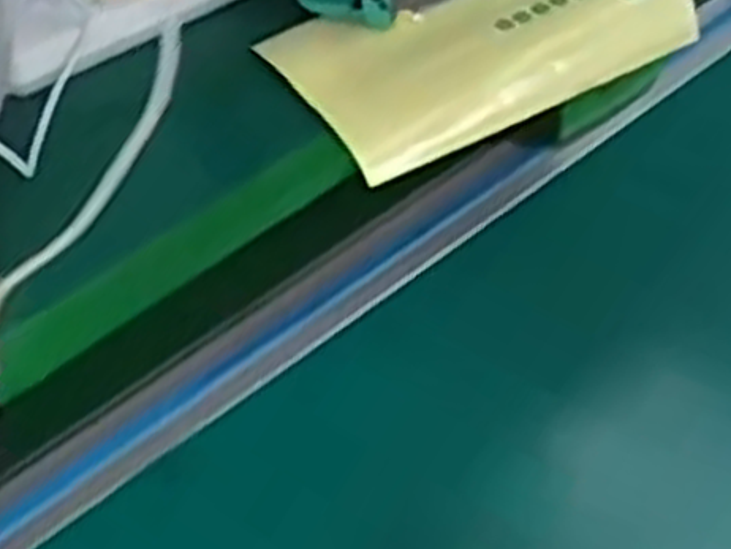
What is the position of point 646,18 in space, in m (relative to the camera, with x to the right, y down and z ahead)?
(0.148, -0.137, 0.667)

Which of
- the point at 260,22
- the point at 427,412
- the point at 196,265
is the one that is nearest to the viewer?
the point at 196,265

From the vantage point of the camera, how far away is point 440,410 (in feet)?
2.43

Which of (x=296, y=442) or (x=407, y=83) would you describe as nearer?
(x=407, y=83)

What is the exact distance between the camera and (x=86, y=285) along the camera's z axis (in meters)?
0.57

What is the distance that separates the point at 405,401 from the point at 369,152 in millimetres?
182

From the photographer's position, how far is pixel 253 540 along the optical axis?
67.8cm

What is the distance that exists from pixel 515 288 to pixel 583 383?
0.09 m

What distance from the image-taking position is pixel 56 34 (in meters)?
0.62

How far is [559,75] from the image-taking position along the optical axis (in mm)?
644

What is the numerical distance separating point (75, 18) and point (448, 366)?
0.30 meters

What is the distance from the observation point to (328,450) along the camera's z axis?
2.287ft

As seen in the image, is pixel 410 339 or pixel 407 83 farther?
pixel 410 339

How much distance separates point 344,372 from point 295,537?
0.317ft

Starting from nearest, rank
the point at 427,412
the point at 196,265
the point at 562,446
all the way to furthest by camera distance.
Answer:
the point at 196,265
the point at 427,412
the point at 562,446

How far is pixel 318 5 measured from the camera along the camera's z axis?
667 mm

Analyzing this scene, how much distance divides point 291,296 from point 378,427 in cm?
10.1

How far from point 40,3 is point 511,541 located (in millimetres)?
442

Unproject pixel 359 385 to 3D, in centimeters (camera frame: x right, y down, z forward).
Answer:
(-0.4, 6.2, 69.8)

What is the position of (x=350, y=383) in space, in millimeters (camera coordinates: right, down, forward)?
(-9, 61, 693)

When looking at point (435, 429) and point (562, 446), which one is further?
point (562, 446)

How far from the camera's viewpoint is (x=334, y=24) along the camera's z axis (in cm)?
65.2

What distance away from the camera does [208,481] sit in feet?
2.16
